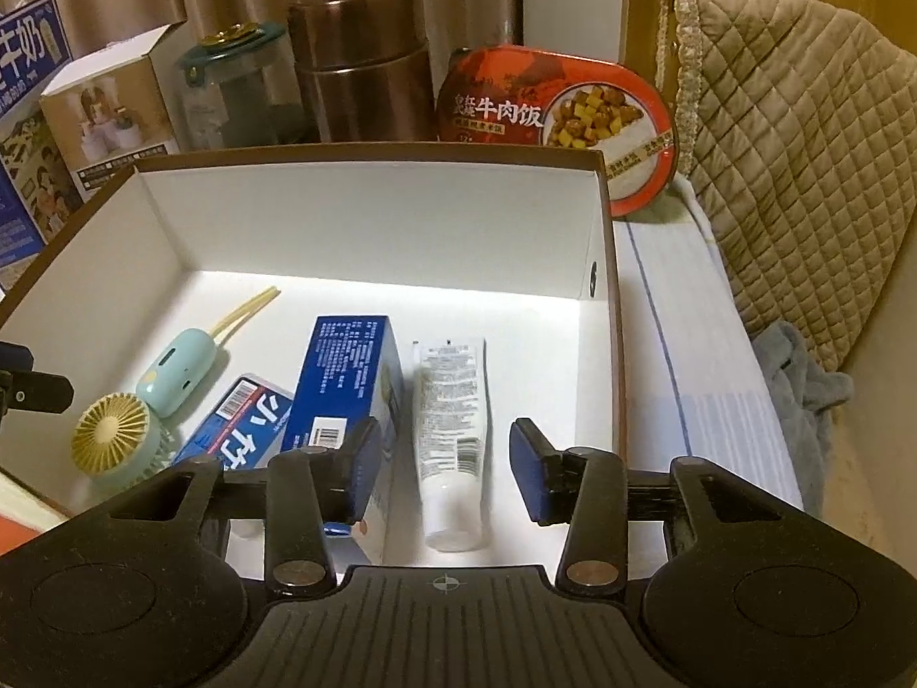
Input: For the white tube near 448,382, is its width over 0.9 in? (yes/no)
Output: yes
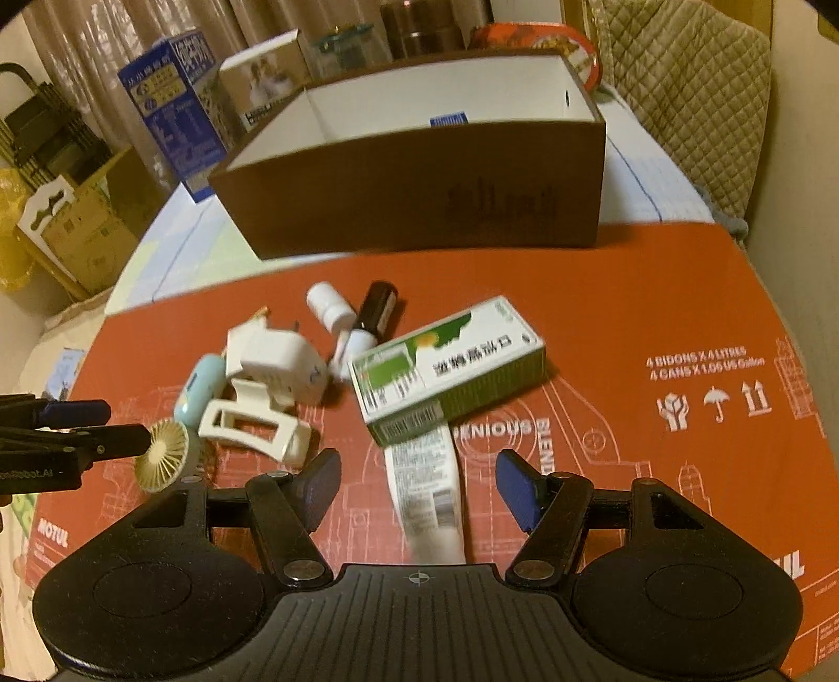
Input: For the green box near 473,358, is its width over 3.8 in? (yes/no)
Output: no
